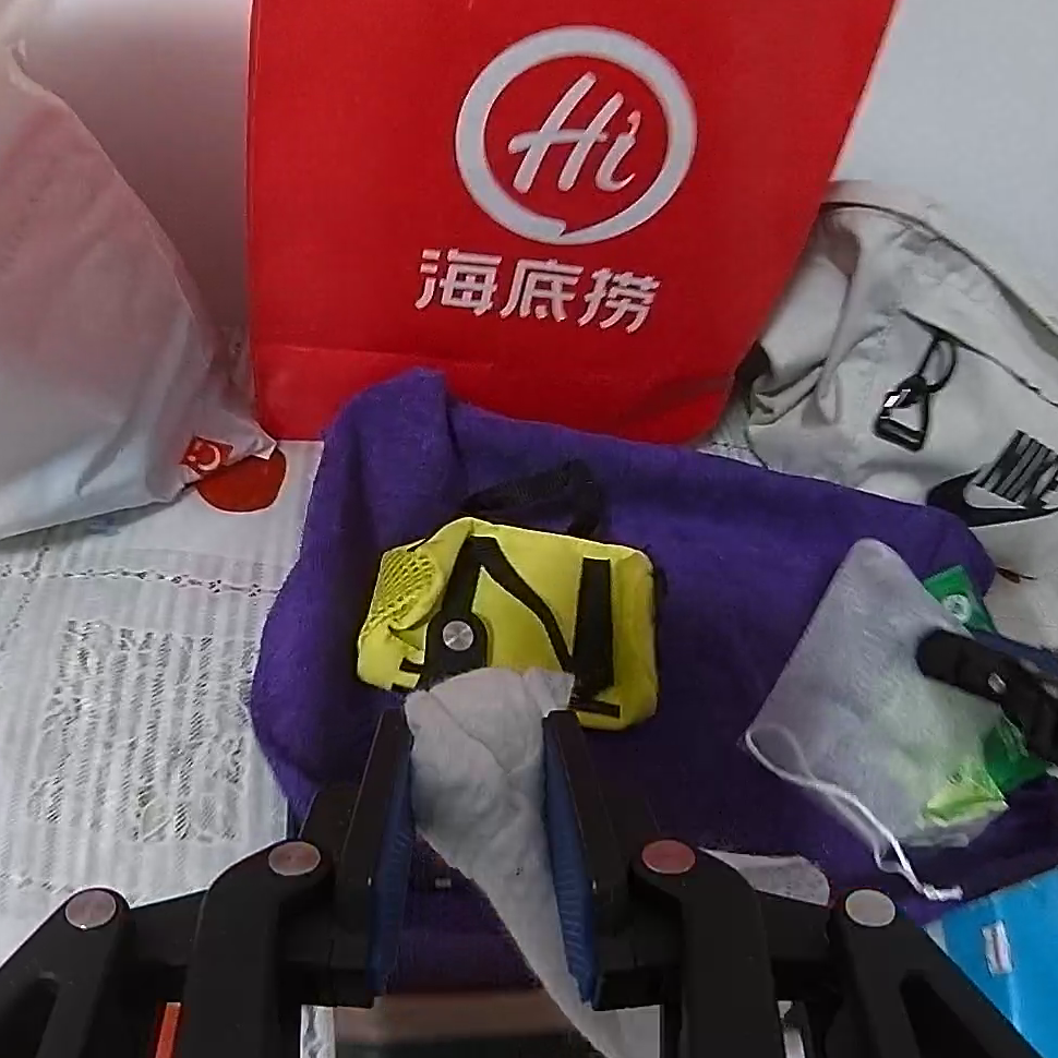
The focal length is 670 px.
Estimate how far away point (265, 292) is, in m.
0.239
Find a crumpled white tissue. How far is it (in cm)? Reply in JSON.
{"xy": [489, 785], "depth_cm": 12.1}
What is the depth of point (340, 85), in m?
0.174
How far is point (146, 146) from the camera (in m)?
0.257
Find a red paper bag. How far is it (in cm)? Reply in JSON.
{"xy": [543, 131], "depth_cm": 19.4}
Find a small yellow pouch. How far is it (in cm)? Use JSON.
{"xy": [521, 611], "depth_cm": 23.8}
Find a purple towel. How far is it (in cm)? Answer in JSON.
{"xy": [729, 545], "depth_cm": 30.4}
